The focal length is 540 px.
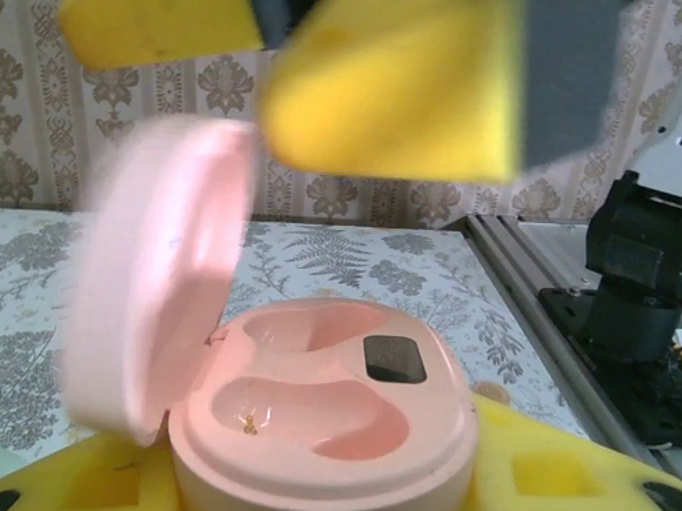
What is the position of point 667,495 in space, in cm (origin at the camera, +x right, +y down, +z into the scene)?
(3.7, 2.7, 6.3)

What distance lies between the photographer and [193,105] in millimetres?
655

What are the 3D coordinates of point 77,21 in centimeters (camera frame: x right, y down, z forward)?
(-6.7, -6.0, 13.1)

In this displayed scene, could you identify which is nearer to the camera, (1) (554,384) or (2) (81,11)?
(2) (81,11)

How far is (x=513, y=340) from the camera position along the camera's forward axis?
48.1 cm

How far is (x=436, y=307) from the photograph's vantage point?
1.707 ft

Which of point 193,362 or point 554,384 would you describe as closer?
point 193,362

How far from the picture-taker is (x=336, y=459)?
2.49 inches

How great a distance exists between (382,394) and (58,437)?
0.342 m

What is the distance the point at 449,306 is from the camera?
0.523 m

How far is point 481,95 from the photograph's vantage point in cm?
7.1

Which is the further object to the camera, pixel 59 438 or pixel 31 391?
pixel 31 391

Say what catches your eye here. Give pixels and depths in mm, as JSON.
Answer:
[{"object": "open pink charging case", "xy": [324, 434], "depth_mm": 66}]

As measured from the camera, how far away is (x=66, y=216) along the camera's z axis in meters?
0.635

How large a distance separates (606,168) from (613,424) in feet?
1.433

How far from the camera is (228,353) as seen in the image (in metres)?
0.076

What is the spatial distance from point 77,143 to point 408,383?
2.327 ft
